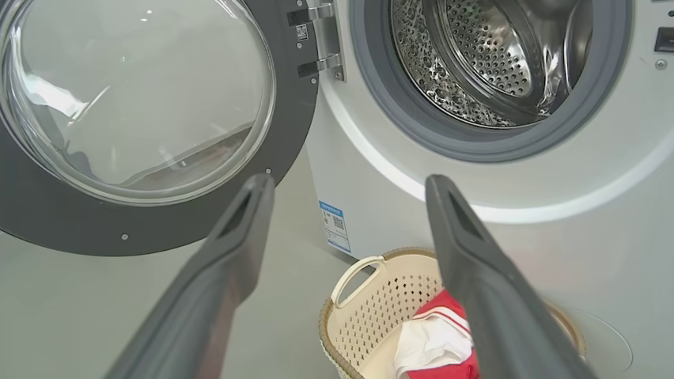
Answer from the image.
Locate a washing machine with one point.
x=628, y=245

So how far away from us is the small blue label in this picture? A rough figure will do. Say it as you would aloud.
seventy-two centimetres

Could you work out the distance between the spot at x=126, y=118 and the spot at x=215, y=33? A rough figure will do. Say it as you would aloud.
thirteen centimetres

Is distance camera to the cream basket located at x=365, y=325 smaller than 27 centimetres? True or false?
false

